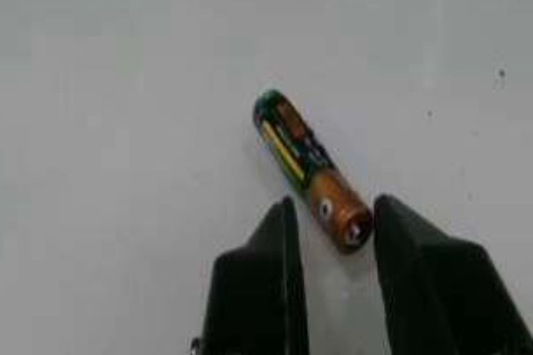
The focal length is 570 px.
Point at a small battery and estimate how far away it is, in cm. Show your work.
Location: (308, 167)
Endpoints: (259, 99), (363, 242)
Apparent size = √((363 − 259)² + (242 − 99)²) = 177 px
Actual size ≈ 4.3 cm
Distance from the camera = focal length × actual size / apparent size = 570 × 4.3 / 177 = 13.8 cm
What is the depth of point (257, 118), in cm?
14.9
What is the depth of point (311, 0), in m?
0.19
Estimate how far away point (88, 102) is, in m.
0.17
